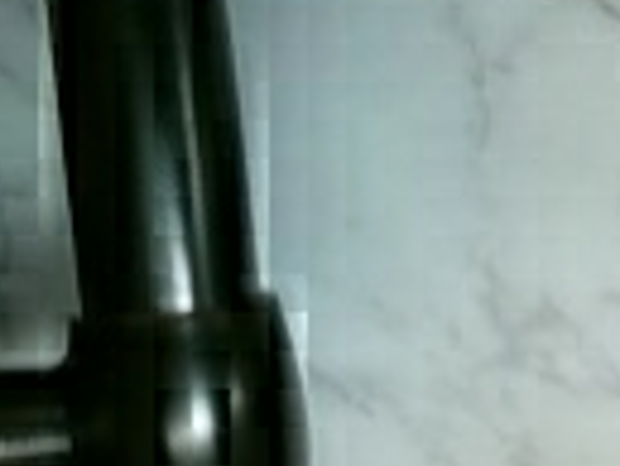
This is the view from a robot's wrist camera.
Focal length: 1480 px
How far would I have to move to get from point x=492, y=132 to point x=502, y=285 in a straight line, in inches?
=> About 1.0 inches
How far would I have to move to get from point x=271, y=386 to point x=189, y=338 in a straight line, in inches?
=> About 0.4 inches
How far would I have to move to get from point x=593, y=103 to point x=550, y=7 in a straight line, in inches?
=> About 0.7 inches
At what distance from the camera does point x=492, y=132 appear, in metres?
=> About 0.257 metres
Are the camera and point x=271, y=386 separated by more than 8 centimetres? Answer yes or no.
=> Yes
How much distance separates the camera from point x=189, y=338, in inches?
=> About 6.6 inches
